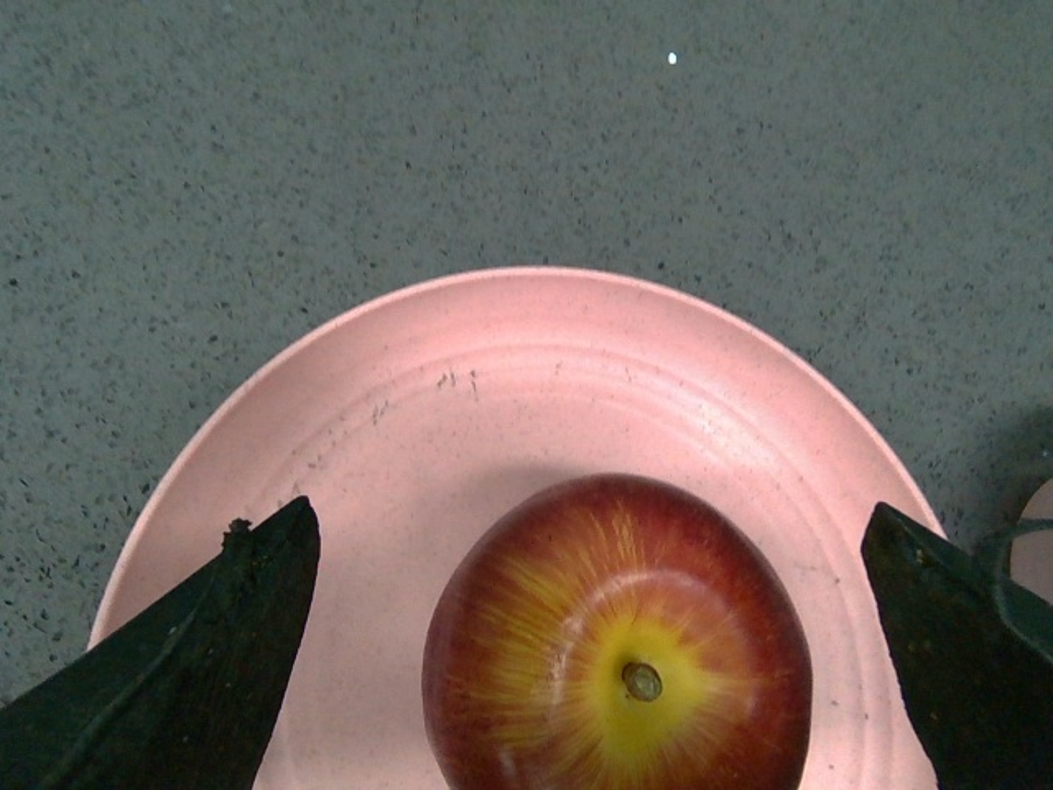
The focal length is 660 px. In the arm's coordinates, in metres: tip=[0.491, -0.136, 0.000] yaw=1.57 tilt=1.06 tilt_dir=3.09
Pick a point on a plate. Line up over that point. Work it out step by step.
Plate: at (463, 394)
Going straight down, the gripper lands at: (571, 560)
Gap right in the picture ~ -0.021 m
Gap up in the picture ~ 0.068 m
Picture right, in the arm's axes = (cos(yaw), sin(yaw)) = (cos(1.57), sin(1.57)) = (0.001, 1.000)
Picture up, in the arm's axes = (-sin(yaw), cos(yaw)) = (-1.000, 0.001)
Move = gap right * picture right + gap up * picture up = -0.021 * (0.001, 1.000) + 0.068 * (-1.000, 0.001) = (-0.068, -0.021) m
Goal = tip + move = (0.491, -0.136) + (-0.068, -0.021) = (0.423, -0.157) m
Distance to move = sqrt((-0.068)**2 + (-0.021)**2) = 0.071 m
Lined up already (within 0.02 m)? 0.071 >= 0.02, so no
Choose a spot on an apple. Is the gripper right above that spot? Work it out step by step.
Apple: at (616, 645)
Going straight down, the gripper lands at: (571, 560)
Gap right in the picture ~ 0.008 m
Gap up in the picture ~ -0.014 m
Picture right, in the arm's axes = (cos(yaw), sin(yaw)) = (cos(1.57), sin(1.57)) = (0.001, 1.000)
Picture up, in the arm's axes = (-sin(yaw), cos(yaw)) = (-1.000, 0.001)
Move = gap right * picture right + gap up * picture up = 0.008 * (0.001, 1.000) + (-0.014) * (-1.000, 0.001) = (0.014, 0.008) m
Goal = tip + move = (0.491, -0.136) + (0.014, 0.008) = (0.505, -0.128) m
Distance to move = sqrt(0.014**2 + 0.008**2) = 0.016 m
Lined up (within 0.02 m)? 0.016 < 0.02, so yes
